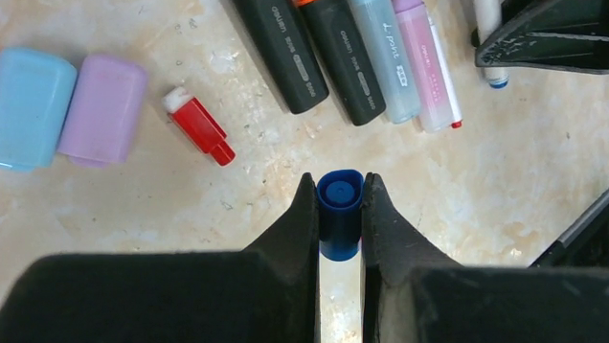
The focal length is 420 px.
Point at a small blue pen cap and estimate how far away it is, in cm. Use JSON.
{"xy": [15, 139], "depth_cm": 14.2}
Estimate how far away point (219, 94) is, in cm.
19.8
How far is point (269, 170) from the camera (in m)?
0.215
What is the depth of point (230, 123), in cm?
20.2
